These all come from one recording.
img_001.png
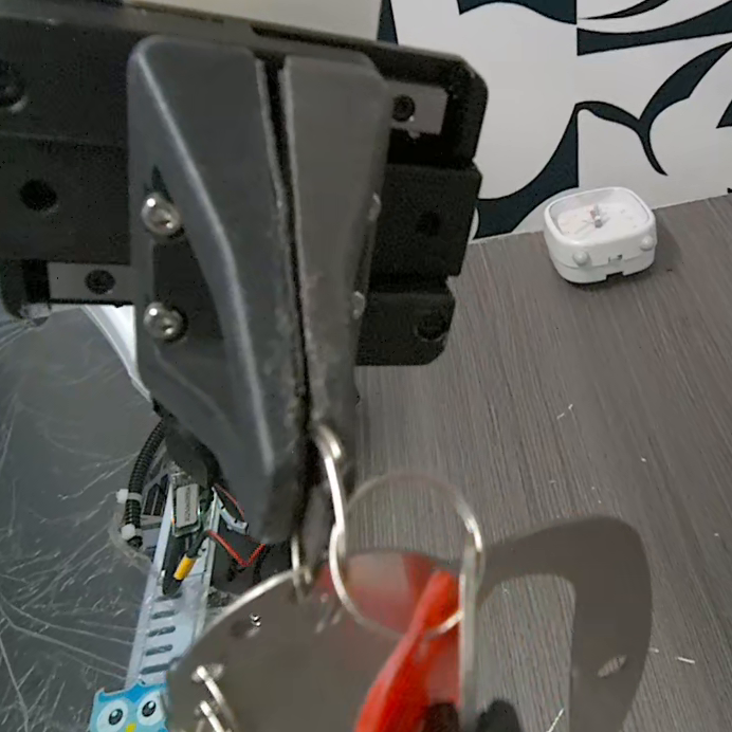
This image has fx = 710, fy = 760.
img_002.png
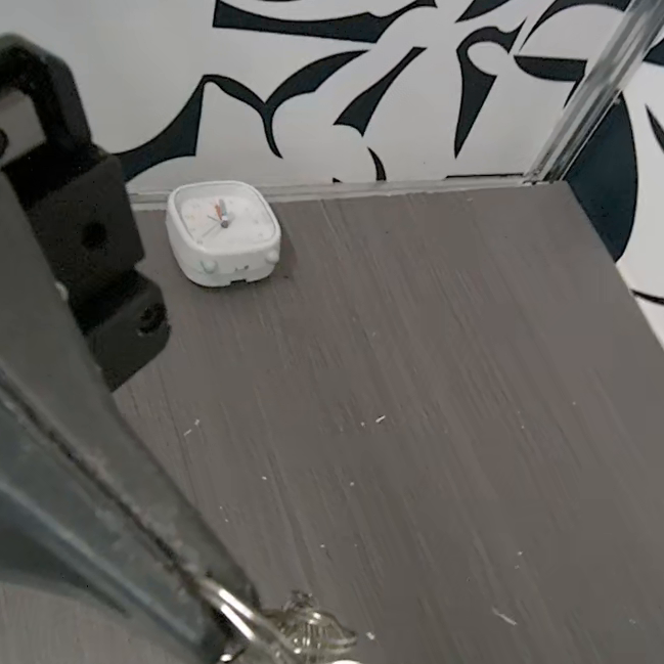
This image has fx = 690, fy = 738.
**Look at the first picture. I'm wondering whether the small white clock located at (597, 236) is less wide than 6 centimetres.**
No.

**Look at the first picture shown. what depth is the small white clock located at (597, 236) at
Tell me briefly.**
61.4 centimetres or so.

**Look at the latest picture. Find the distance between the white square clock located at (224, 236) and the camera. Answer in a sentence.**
It's about 60.1 centimetres away.

